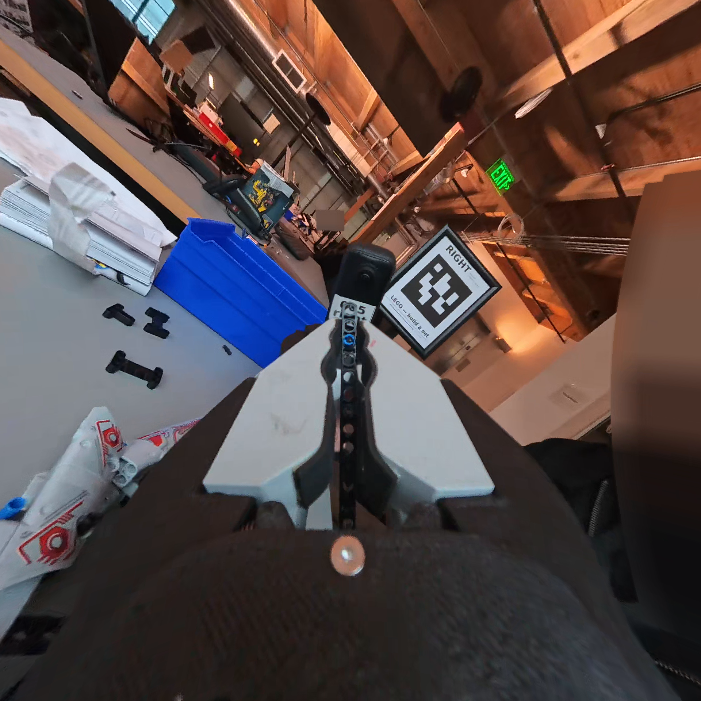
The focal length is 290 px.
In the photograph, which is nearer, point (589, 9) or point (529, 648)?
point (529, 648)

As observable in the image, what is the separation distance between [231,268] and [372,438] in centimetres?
37.0

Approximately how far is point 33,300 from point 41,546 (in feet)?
0.75

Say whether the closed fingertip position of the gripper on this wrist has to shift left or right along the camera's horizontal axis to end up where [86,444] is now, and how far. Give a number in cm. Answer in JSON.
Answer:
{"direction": "left", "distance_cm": 12.3}

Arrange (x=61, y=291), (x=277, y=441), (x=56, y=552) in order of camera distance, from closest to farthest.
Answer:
1. (x=277, y=441)
2. (x=56, y=552)
3. (x=61, y=291)

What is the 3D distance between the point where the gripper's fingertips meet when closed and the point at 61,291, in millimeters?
289

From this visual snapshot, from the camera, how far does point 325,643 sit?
4.1cm

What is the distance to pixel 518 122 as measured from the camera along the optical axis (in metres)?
3.38

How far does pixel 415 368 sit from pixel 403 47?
4.65m

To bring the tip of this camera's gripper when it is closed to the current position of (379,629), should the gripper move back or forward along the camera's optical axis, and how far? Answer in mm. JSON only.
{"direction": "back", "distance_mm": 110}

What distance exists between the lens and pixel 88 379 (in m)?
0.23

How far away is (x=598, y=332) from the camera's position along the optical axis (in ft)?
9.15

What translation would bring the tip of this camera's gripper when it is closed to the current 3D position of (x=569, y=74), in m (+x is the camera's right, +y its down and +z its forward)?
(1.676, -2.096, 2.099)

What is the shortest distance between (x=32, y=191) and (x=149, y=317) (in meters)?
0.15

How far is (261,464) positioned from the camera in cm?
6.9

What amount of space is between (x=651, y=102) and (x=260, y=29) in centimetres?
567.2

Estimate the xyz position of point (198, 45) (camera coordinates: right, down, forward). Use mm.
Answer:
(-1294, -2587, 2497)

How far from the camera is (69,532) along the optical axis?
112 millimetres

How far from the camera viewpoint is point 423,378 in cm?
9.5

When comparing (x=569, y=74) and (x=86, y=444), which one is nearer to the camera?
(x=86, y=444)

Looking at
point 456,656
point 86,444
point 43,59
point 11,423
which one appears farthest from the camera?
point 43,59

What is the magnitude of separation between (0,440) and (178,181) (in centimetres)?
64.4

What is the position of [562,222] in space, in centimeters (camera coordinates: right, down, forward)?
(273.4, -164.9, 380.1)

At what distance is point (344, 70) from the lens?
16.165 feet

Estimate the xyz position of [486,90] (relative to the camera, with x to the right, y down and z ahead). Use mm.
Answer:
(1523, -2912, 3293)

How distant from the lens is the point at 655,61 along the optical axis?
213.3cm

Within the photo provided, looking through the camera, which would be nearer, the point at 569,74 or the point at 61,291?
the point at 61,291
